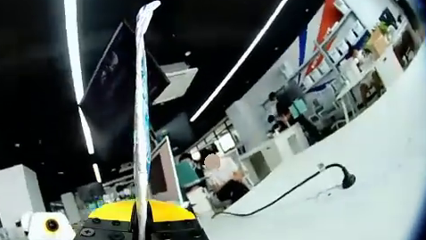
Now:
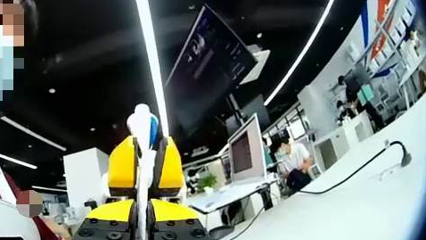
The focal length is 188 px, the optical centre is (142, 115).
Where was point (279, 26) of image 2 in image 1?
[210, 45]
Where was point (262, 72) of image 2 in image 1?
[188, 89]
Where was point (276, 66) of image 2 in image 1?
[204, 83]
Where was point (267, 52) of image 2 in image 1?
[195, 69]
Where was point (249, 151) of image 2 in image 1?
[163, 174]
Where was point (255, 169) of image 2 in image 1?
[170, 192]
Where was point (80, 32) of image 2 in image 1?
[9, 42]
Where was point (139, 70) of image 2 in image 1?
[64, 84]
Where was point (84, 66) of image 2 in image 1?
[9, 78]
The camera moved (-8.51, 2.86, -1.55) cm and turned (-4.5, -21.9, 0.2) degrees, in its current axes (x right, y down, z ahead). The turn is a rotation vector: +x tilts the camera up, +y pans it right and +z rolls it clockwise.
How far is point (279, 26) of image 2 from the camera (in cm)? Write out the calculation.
Match in image 1: (210, 45)
Lens distortion: too large to triangulate
Depth by eye ≈ 260.2 cm
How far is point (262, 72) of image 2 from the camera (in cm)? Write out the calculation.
Match in image 1: (188, 89)
Lens distortion: too large to triangulate
Depth by eye ≈ 375.8 cm
